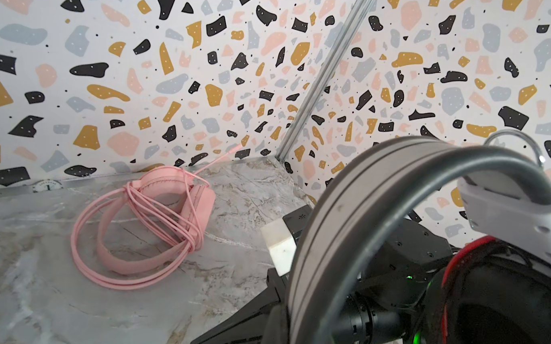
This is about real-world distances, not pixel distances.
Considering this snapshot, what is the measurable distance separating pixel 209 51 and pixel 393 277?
1.700ft

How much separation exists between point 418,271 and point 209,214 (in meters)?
0.388

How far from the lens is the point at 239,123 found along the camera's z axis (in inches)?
29.62

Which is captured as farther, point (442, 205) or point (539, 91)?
point (442, 205)

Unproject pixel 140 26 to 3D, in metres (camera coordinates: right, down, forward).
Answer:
(-0.215, -0.221, 0.461)

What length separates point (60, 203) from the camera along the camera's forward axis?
1.659ft

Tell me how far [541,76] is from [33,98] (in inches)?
36.39

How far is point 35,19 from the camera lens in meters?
0.386

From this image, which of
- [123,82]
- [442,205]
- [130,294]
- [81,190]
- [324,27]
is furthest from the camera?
[324,27]

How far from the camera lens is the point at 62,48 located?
1.391ft

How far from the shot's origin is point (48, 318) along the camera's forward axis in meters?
0.388

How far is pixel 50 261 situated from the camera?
436mm

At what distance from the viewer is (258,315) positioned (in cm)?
23.6

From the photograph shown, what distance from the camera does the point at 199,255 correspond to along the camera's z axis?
54.5 cm

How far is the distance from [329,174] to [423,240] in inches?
25.03

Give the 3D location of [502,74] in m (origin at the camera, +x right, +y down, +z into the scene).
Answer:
(0.507, -0.204, 0.554)

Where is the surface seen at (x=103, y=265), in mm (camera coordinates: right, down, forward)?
(-271, 140, 463)

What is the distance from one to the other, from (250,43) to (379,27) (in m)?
0.364

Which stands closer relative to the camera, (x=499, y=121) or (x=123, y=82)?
(x=123, y=82)

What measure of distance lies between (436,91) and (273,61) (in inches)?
16.39

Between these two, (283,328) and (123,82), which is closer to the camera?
(283,328)

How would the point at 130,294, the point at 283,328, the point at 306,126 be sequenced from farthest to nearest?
the point at 306,126 > the point at 130,294 > the point at 283,328

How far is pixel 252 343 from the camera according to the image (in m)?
0.224
